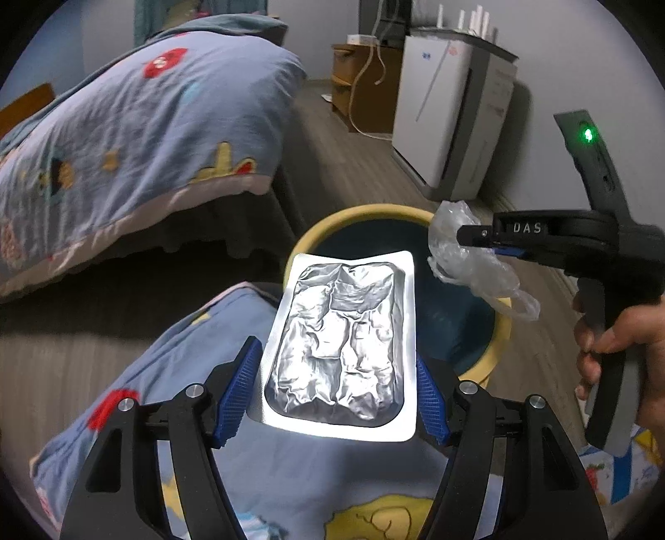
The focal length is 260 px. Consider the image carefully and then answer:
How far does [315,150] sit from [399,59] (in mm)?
639

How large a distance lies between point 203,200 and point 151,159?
0.372ft

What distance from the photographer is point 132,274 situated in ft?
1.86

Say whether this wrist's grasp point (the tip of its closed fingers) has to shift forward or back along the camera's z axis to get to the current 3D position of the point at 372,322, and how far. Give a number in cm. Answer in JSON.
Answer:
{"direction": "back", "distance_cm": 2.3}

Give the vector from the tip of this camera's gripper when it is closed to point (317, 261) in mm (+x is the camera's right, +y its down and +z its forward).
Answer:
(-8, -42, 9)

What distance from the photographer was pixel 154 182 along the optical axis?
24.8 cm

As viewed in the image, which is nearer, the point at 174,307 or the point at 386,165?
the point at 174,307

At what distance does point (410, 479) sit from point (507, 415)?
0.540ft

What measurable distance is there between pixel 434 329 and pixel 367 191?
0.58 meters

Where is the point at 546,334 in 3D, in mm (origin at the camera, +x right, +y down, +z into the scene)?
(584, 164, 500)

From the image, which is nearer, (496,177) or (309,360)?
(309,360)

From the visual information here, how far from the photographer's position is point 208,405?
0.220 ft

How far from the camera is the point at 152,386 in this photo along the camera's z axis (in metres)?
0.20

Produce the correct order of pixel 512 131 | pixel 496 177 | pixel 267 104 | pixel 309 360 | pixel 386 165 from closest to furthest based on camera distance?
pixel 309 360, pixel 267 104, pixel 512 131, pixel 496 177, pixel 386 165

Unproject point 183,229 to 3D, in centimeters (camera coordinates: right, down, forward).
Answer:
(-27.1, -8.1, 40.6)

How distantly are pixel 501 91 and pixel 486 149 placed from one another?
0.736 feet

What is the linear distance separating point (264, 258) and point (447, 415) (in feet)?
1.97

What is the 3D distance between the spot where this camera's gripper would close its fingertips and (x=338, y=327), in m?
0.03

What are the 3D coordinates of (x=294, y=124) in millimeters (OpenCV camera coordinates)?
(-223, -870, 1292)

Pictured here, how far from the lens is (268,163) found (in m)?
0.25

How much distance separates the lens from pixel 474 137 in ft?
2.09

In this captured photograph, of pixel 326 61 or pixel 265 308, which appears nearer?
pixel 265 308

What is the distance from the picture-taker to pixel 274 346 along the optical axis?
10.9 cm

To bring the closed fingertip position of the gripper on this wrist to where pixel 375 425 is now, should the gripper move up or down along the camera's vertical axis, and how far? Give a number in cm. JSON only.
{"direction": "down", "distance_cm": 2.3}

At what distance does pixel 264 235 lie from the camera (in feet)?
1.53

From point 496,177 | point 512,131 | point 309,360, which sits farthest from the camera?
point 496,177

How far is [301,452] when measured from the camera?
179mm
